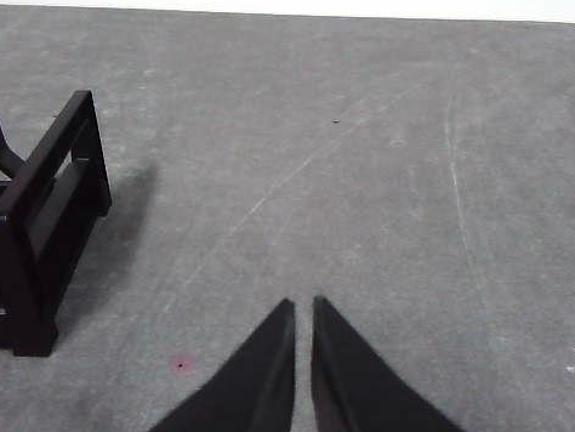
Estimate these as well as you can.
> I'd like the distance from the camera to the rack located at (7, 243).
1) 189.8 cm
2) 44.7 cm
3) 92.1 cm
4) 21.7 cm
4
> what is distance of the surface at (177, 216) to the camera
1) 69.5 cm
2) 34.0 cm
2
> Say how far the rack located at (7, 243) is from the surface at (349, 344).
1) 16.9 cm
2) 35.6 cm
1
